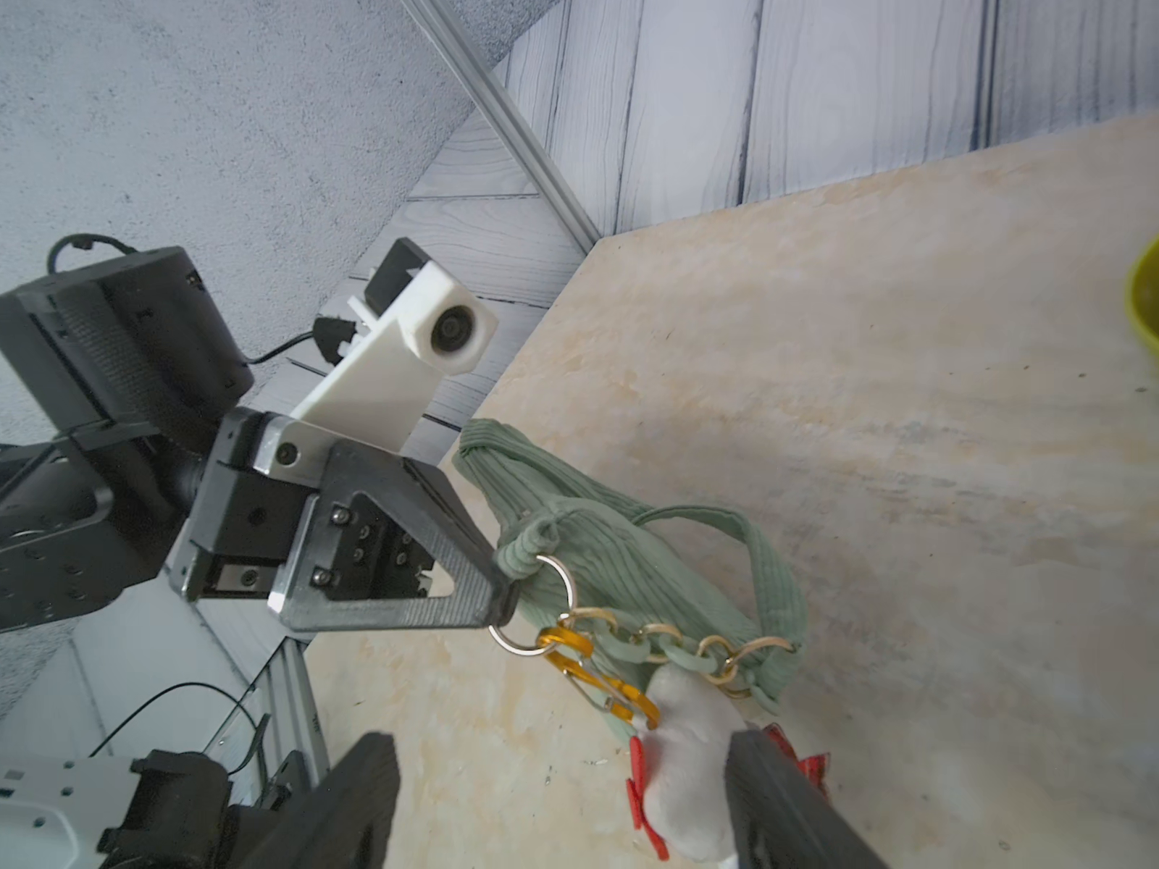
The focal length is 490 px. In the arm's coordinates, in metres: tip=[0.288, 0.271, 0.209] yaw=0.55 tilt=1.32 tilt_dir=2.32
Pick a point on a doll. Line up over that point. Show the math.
Doll: at (687, 760)
Where the gripper would land: (717, 816)
Offset right in the picture ≈ -0.004 m
Offset up in the picture ≈ 0.012 m
Picture right, in the arm's axes = (cos(yaw), sin(yaw)) = (cos(0.55), sin(0.55)) = (0.853, 0.523)
Picture up, in the arm's axes = (-sin(yaw), cos(yaw)) = (-0.523, 0.853)
Move = offset right * picture right + offset up * picture up = -0.004 * (0.853, 0.523) + 0.012 * (-0.523, 0.853) = (-0.010, 0.008) m
New position = tip + move = (0.288, 0.271) + (-0.010, 0.008) = (0.278, 0.279) m
Length of the move = sqrt((-0.010)^2 + 0.008^2) = 0.013 m
Lined up to begin with (within 0.02 m)? 0.013 < 0.02, so yes
